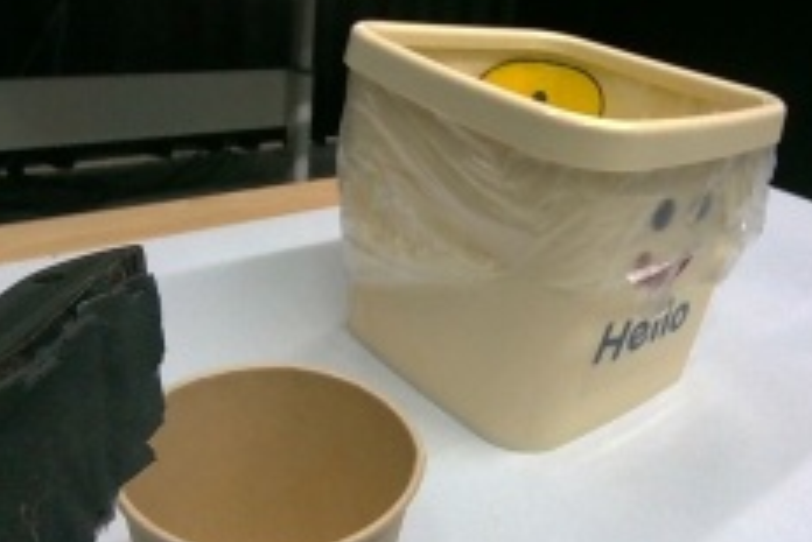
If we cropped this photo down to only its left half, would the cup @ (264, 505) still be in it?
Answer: yes
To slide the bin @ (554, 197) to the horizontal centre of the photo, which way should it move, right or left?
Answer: left
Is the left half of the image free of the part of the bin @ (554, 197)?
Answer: yes
